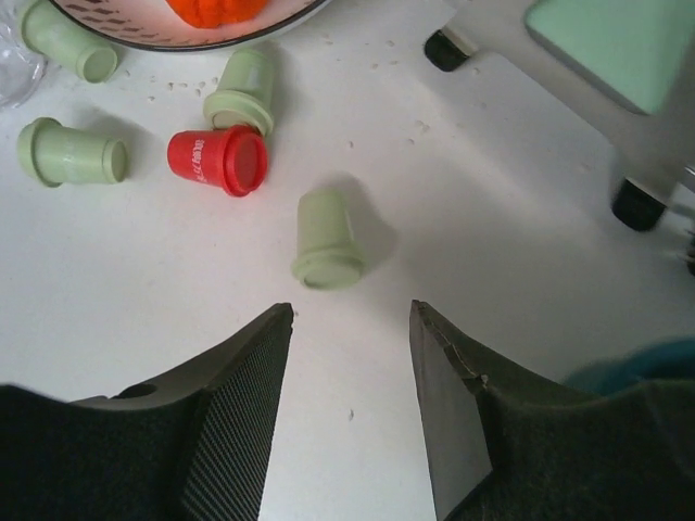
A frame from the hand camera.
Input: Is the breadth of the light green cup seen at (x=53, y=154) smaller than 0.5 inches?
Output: Nope
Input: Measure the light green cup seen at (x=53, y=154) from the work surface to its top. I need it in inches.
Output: 1.3 inches
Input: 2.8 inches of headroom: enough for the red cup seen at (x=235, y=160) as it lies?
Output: Yep
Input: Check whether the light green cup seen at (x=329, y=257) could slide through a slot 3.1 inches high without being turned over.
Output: Yep
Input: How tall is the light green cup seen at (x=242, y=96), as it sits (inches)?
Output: 1.3 inches
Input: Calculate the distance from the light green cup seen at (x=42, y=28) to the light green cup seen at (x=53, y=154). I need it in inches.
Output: 2.9 inches
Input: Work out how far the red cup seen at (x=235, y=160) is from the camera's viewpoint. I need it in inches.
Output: 8.0 inches
